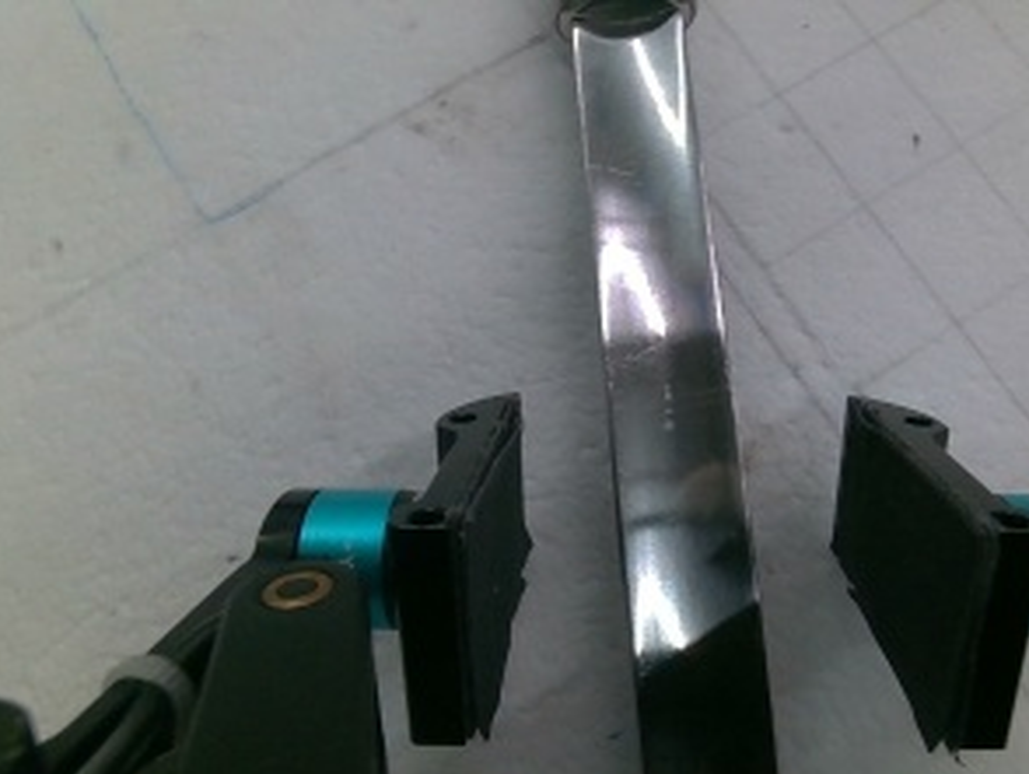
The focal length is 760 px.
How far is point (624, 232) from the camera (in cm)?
10.7
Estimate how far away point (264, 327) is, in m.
0.117
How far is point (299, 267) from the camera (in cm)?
12.0
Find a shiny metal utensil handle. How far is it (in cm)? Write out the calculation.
Pixel: (677, 474)
Endpoints: (615, 427), (734, 415)
Apparent size = sqrt((734 - 615)**2 + (427 - 415)**2) = 120 px
True size ~ 1.4 cm
Depth = focal length * true size / apparent size = 760 * 1.4 / 120 = 8.9 cm
